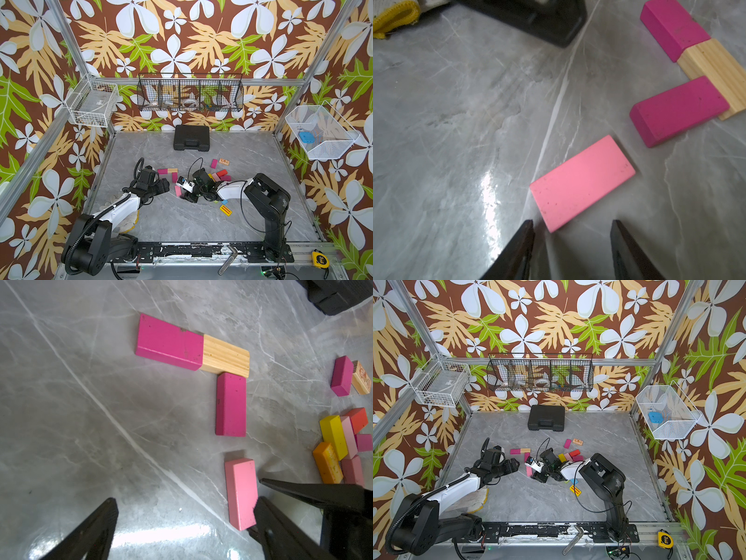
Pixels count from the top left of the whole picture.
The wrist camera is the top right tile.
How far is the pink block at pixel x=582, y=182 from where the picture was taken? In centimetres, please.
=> Approx. 9.4 centimetres
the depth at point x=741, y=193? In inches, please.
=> Approx. 3.7 inches
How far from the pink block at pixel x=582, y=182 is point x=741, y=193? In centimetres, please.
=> Approx. 10.6 centimetres
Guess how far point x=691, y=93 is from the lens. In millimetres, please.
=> Approx. 105 millimetres
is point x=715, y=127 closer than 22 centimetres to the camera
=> Yes
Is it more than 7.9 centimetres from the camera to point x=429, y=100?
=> Yes
